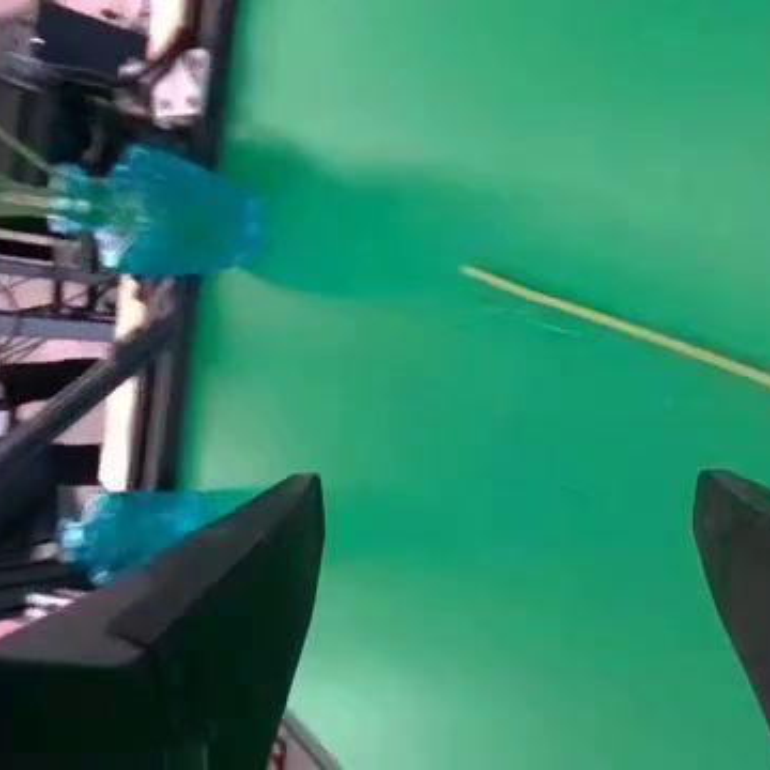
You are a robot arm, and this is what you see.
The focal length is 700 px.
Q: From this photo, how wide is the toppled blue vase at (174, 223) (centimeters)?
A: 8.3
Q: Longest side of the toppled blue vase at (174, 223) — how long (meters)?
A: 0.136
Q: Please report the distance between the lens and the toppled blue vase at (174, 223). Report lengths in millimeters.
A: 462
